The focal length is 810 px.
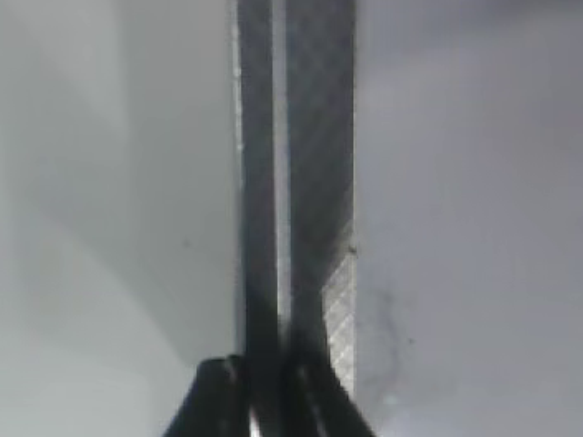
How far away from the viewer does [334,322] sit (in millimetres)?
129

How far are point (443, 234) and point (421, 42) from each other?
1.21 inches

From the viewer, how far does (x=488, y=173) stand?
0.126 meters

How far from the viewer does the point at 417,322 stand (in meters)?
0.132

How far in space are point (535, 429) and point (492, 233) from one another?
0.123ft

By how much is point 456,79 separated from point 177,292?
5.6 centimetres

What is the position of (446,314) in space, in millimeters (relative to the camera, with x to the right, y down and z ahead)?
(25, 15, 133)

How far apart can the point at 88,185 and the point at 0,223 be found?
0.016 meters

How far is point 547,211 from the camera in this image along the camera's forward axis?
0.421 ft

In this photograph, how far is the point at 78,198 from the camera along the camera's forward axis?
128 millimetres

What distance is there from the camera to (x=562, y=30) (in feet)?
0.385

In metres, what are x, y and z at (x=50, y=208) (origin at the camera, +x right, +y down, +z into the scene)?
(-0.039, -0.002, 0.128)

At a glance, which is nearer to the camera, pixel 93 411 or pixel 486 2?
pixel 486 2

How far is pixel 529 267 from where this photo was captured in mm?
132

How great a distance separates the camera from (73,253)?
131 mm

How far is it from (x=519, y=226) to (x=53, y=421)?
0.085 metres

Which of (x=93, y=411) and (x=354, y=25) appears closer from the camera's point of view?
(x=354, y=25)

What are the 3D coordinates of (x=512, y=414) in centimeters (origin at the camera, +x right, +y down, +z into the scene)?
(3.7, 3.3, 14.1)

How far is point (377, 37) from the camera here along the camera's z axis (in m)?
0.113
